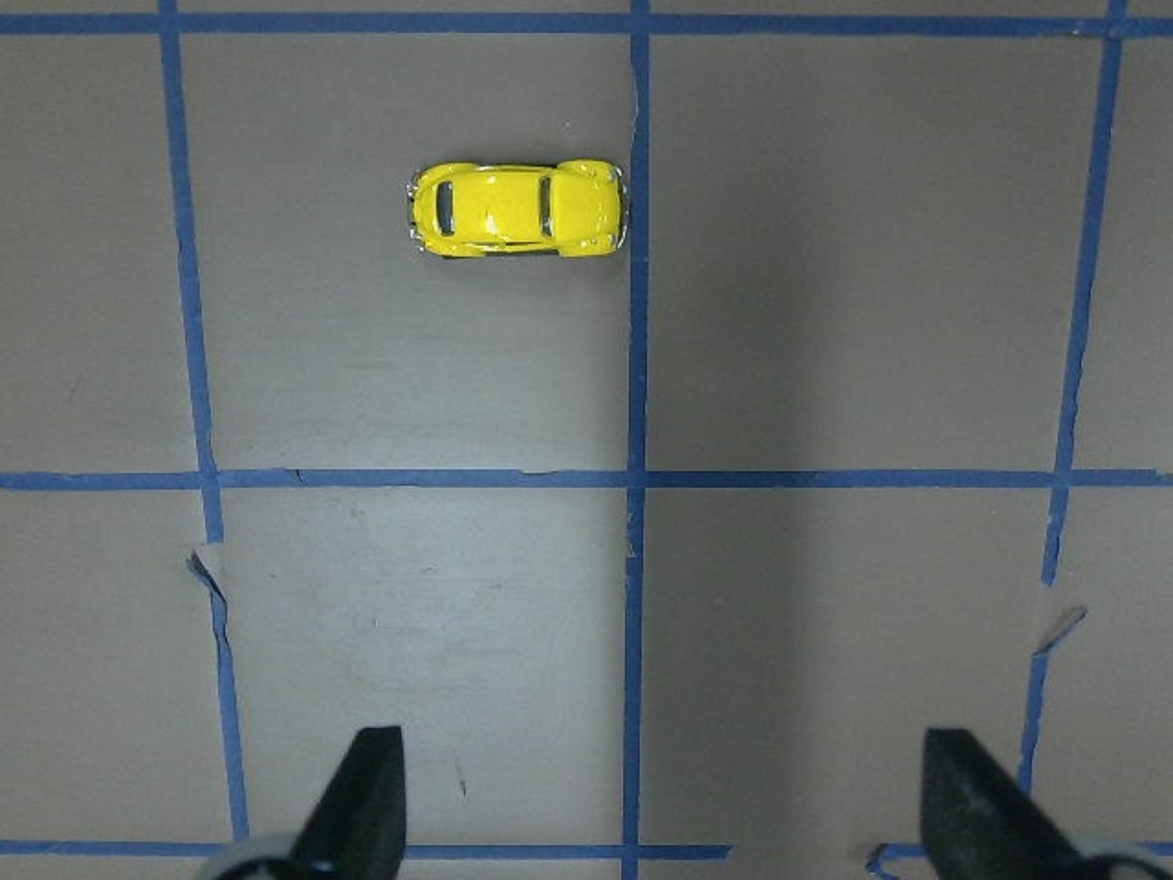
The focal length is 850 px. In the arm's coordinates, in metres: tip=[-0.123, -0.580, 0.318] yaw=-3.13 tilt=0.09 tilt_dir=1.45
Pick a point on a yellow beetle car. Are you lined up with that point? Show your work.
Yellow beetle car: pixel (470, 209)
Spot straight below the gripper: (620, 434)
Error right in the image ≈ -0.075 m
Error up in the image ≈ 0.120 m
Image right, in the arm's axes = (cos(yaw), sin(yaw)) = (cos(-3.13), sin(-3.13)) = (-1.000, -0.012)
Image up, in the arm's axes = (-sin(yaw), cos(yaw)) = (0.012, -1.000)
Move = error right · image right + error up · image up = -0.075 · (-1.000, -0.012) + 0.120 · (0.012, -1.000) = (0.076, -0.119) m
New position = tip + move = (-0.123, -0.580) + (0.076, -0.119) = (-0.047, -0.699) m
Distance to move = √(0.076² + (-0.119)²) = 0.141 m
Lined up (within 0.02 m)? 0.141 ≥ 0.02, so no
